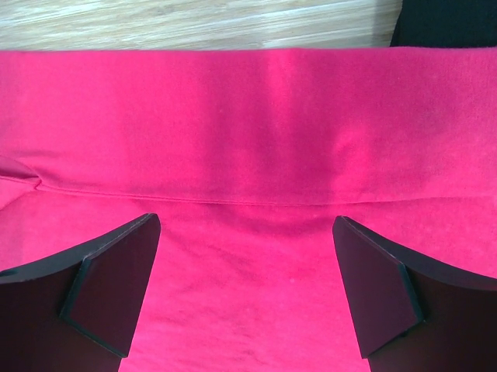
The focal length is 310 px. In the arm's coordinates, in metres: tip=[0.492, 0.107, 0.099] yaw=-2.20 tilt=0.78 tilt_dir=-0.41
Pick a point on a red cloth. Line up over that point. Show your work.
Red cloth: pixel (247, 147)
Going straight down, the gripper lands at: (267, 198)
Error right in the image: about -0.015 m
Error up in the image: about 0.037 m
Image right, in the arm's axes = (cos(yaw), sin(yaw)) = (cos(-2.20), sin(-2.20)) = (-0.589, -0.808)
Image up, in the arm's axes = (-sin(yaw), cos(yaw)) = (0.808, -0.589)
Move = error right * image right + error up * image up = -0.015 * (-0.589, -0.808) + 0.037 * (0.808, -0.589) = (0.039, -0.010) m
Goal = tip + move = (0.492, 0.107) + (0.039, -0.010) = (0.531, 0.097) m
Length of the move = sqrt(0.039^2 + (-0.010)^2) = 0.040 m
Already lined up (within 0.02 m)? 0.040 >= 0.02, so no
